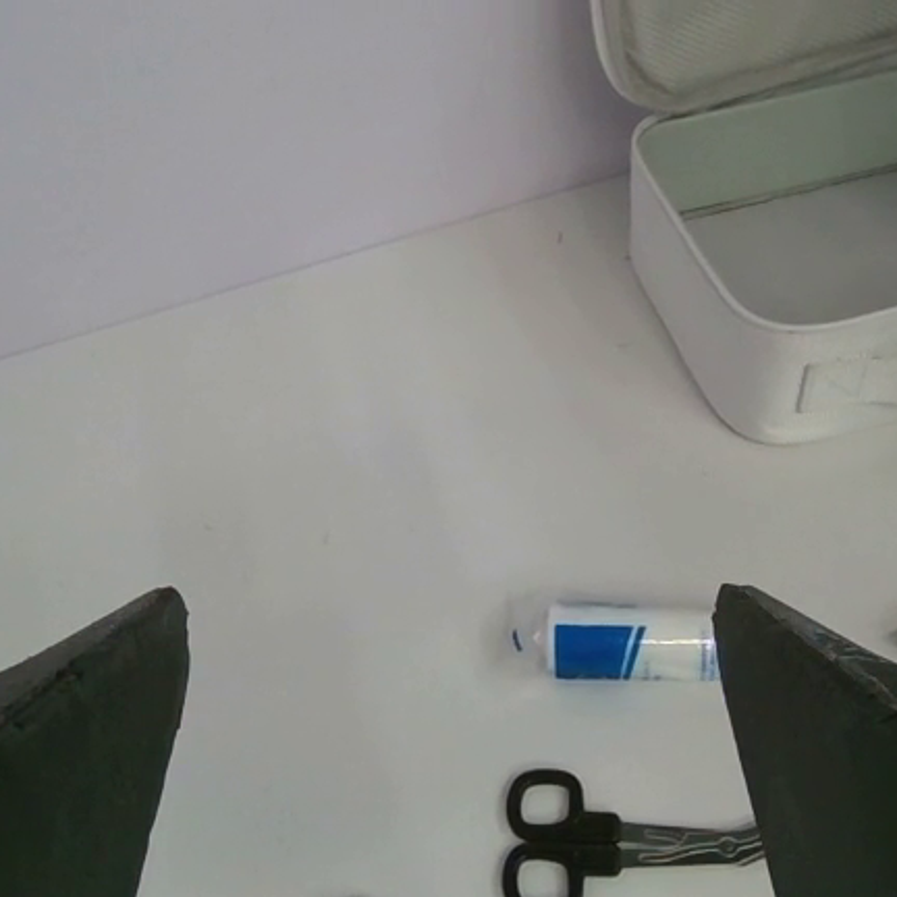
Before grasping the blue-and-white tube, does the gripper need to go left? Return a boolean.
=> False
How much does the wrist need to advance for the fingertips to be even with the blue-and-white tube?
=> 12.3 centimeters.
